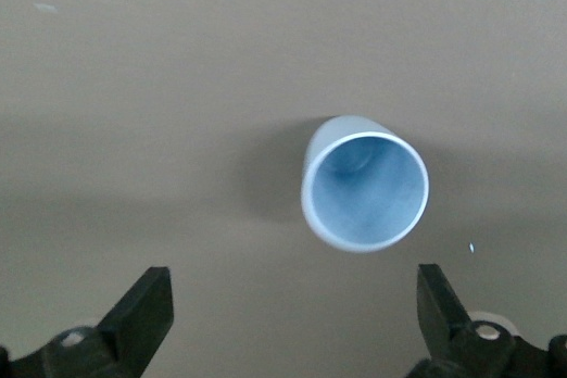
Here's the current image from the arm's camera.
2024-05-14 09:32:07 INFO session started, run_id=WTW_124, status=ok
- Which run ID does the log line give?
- The run ID in the log line is WTW_124.
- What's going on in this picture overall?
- A camera looks down past two black gripper fingers at a light blue cup. The cup stands on a plain greyish surface with its open end facing the camera, and soft shadows fall around it.
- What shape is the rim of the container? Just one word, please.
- Round
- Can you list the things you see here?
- I can see a pale blue cup, two black gripper fingers and a plain greyish surface.
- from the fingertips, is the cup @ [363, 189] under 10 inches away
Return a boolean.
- true
